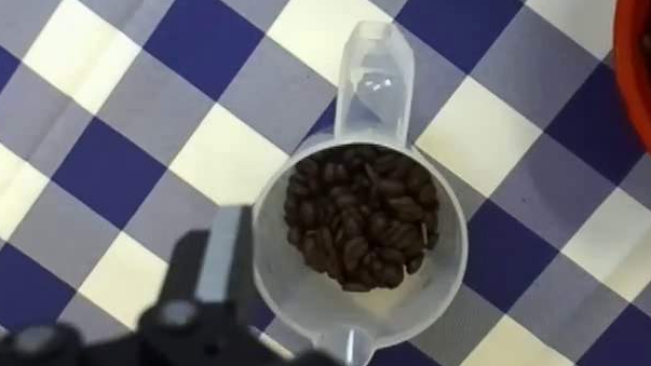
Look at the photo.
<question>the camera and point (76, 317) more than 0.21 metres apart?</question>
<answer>yes</answer>
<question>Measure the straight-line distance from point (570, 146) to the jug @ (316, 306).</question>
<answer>0.138 metres</answer>
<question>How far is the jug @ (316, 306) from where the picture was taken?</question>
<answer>0.362 metres</answer>
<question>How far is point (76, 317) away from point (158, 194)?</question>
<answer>0.080 metres</answer>
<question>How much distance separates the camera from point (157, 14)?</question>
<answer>0.364 metres</answer>
